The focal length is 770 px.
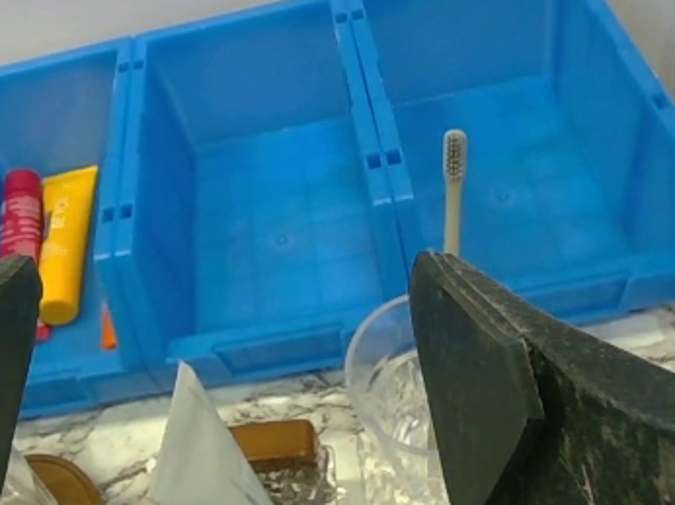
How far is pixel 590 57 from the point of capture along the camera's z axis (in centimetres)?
48.7

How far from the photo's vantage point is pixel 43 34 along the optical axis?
697 mm

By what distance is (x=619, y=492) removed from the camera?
2.88 inches

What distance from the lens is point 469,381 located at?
0.386 feet

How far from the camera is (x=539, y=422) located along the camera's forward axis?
91 millimetres

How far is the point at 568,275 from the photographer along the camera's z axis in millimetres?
422

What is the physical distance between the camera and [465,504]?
12.2 cm

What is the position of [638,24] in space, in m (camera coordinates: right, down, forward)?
(0.252, -0.192, 0.652)

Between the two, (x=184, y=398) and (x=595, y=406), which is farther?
(x=184, y=398)

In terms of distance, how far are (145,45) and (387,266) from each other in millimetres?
242

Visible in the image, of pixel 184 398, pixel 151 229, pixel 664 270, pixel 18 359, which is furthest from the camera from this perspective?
pixel 151 229

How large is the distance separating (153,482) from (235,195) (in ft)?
1.045

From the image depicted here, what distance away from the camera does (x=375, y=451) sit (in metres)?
0.438

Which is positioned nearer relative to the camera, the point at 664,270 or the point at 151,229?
the point at 664,270

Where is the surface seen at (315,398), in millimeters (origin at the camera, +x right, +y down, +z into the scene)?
(-14, 85, 463)

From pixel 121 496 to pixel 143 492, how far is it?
1.3cm

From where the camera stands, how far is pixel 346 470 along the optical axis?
1.425ft

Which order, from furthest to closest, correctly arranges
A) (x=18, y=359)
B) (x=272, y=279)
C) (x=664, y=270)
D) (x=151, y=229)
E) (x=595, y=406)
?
(x=272, y=279) → (x=151, y=229) → (x=664, y=270) → (x=18, y=359) → (x=595, y=406)

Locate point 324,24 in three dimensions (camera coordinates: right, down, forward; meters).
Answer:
(-0.009, -0.160, 0.527)

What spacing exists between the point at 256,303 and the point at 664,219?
0.245m

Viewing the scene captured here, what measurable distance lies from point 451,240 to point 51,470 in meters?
0.259

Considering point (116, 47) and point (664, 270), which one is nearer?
point (664, 270)

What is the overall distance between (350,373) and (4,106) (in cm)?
35.2
